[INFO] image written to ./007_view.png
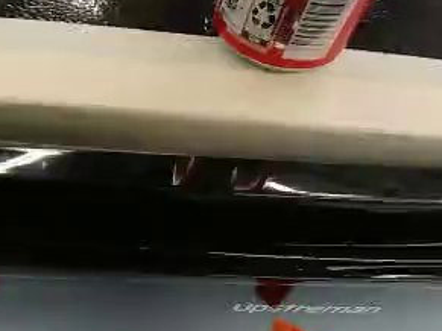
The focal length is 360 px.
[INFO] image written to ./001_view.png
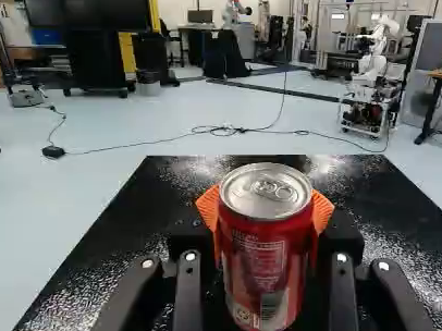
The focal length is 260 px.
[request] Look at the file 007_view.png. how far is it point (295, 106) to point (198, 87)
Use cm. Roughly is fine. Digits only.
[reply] 4
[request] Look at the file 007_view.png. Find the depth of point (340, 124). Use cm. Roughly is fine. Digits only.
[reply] 16
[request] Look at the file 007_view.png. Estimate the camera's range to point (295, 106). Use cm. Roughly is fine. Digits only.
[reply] 16
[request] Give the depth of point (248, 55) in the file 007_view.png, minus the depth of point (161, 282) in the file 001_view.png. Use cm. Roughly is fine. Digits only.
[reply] 4
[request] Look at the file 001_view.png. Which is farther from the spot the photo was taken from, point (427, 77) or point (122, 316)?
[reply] point (427, 77)
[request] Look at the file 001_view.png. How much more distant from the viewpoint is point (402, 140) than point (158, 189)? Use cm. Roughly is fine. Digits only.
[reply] 208
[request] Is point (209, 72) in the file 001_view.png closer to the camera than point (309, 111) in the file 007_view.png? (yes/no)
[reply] No.
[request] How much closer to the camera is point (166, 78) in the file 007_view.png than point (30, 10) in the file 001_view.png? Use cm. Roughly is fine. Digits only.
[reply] 348
